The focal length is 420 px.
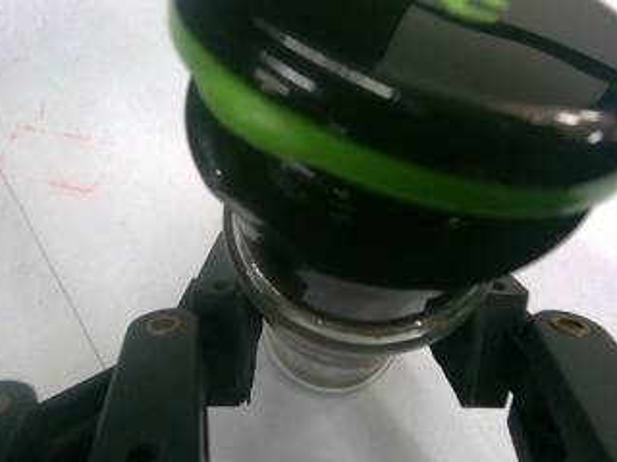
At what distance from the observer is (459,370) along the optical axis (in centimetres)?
8.1

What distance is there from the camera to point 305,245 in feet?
0.169

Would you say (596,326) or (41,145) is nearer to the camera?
(596,326)

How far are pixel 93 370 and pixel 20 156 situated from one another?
0.092m

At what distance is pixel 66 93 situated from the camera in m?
0.174

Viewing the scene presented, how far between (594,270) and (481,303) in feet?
0.319

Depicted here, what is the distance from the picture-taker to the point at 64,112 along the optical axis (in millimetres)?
170

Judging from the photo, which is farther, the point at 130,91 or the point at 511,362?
the point at 130,91

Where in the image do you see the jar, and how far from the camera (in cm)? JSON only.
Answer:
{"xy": [348, 318], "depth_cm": 6.5}

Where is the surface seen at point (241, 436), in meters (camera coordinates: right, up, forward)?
(-0.019, -0.059, 0.119)

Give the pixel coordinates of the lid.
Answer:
(432, 106)

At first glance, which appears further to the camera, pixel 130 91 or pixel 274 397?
pixel 130 91

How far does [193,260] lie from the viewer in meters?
0.142

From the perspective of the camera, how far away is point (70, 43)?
18.7 centimetres

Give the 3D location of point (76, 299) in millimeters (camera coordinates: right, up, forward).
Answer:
(-76, -22, 135)

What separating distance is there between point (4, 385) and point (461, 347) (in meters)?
0.075

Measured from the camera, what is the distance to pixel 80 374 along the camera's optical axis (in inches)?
4.93

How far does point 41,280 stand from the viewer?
0.452ft

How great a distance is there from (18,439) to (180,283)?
0.089 meters
